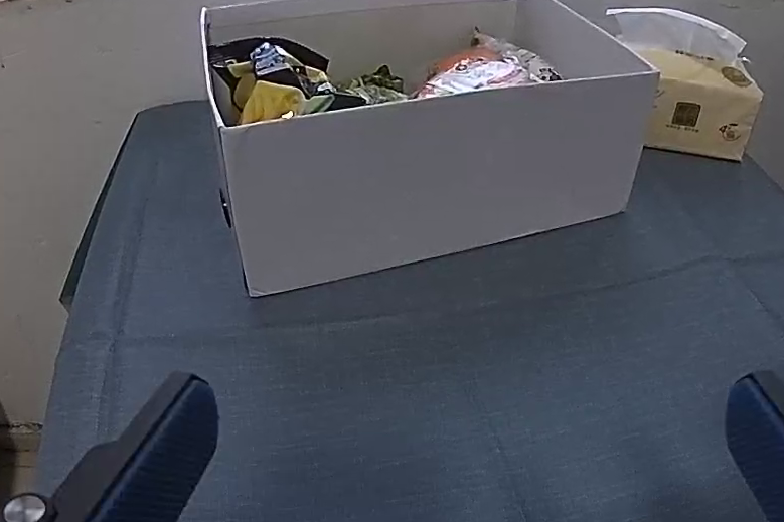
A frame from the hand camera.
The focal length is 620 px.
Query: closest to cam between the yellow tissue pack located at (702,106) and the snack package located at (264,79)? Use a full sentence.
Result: Of the yellow tissue pack located at (702,106) and the snack package located at (264,79), the one in front from the camera's view is the snack package.
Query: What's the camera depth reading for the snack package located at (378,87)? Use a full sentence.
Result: The z-distance from the camera to the snack package located at (378,87) is 50.1 cm.
